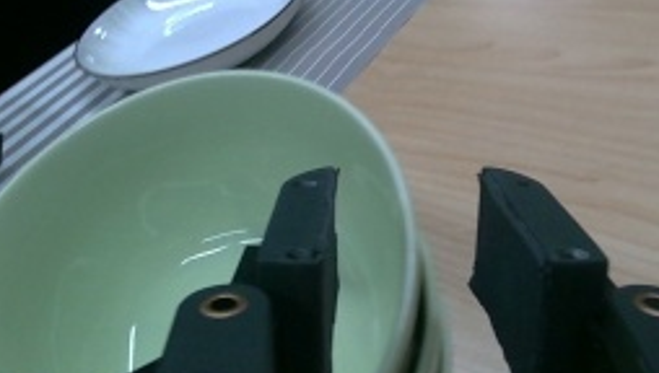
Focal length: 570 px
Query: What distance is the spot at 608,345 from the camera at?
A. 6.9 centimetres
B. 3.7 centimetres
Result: A
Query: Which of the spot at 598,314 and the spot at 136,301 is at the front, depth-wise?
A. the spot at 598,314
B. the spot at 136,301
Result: A
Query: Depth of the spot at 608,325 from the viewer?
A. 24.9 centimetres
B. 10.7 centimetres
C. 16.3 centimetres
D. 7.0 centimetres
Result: D
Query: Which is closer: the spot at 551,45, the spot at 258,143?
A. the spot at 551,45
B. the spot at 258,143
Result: B
